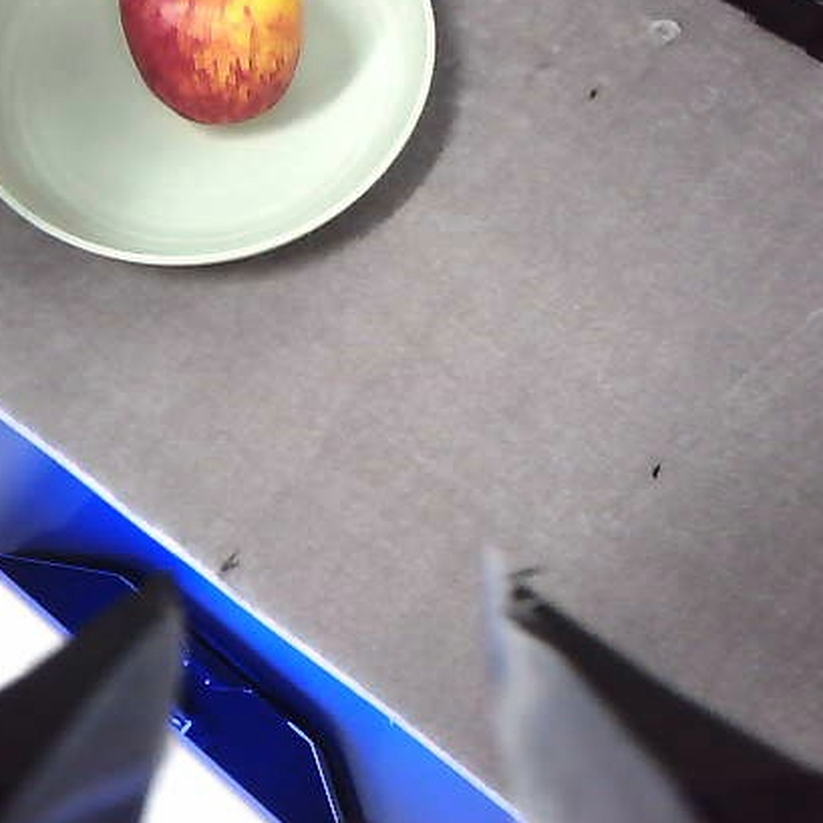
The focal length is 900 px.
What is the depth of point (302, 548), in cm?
33.7
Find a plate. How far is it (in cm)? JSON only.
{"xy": [65, 133], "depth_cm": 38.5}
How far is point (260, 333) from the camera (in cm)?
36.3
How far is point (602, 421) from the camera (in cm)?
34.7
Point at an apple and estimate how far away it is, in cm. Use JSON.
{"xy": [214, 27], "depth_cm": 32.6}
